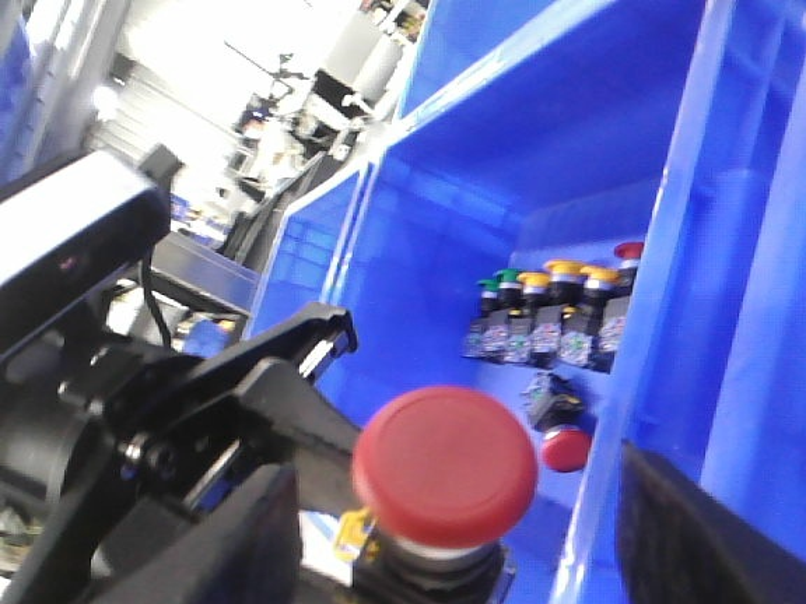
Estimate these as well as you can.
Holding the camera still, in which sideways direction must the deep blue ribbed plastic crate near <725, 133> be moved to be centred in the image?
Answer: Left.
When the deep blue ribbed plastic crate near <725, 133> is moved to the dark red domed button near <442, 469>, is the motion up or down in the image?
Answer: Down.
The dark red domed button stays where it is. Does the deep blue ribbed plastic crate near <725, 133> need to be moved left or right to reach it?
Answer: Left.
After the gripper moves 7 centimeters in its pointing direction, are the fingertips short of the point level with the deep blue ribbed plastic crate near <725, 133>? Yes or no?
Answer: Yes.
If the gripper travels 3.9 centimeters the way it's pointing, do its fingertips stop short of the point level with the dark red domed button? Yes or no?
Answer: No.
